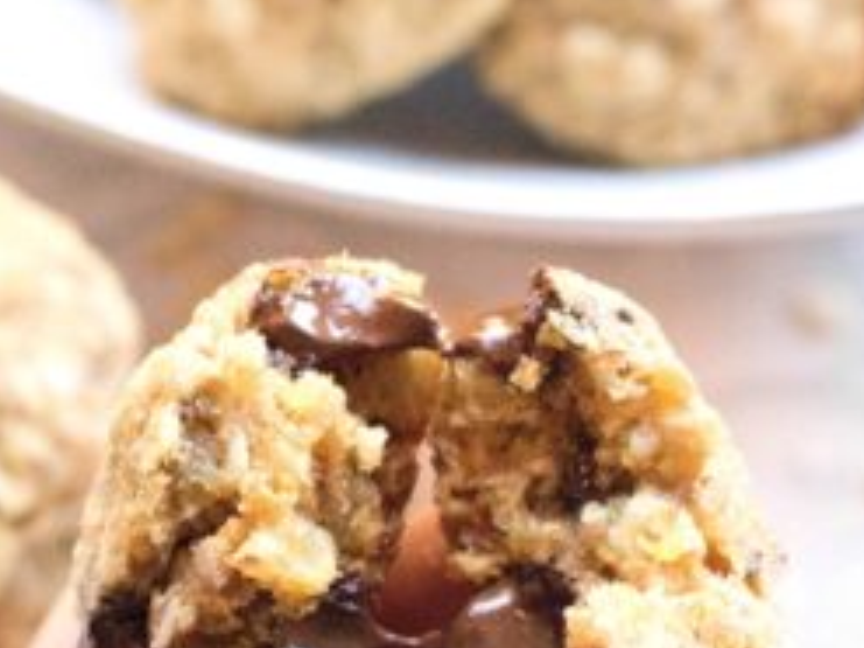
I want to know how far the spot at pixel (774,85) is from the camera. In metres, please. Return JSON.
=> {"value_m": 0.318}
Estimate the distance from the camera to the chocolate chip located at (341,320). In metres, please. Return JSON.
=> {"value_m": 0.227}
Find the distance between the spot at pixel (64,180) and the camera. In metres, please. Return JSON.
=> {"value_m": 0.349}
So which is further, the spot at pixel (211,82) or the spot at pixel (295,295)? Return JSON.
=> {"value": "spot at pixel (211,82)"}
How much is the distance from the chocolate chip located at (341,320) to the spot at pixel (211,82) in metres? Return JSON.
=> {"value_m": 0.099}
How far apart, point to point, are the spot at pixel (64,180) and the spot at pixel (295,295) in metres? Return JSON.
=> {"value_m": 0.127}
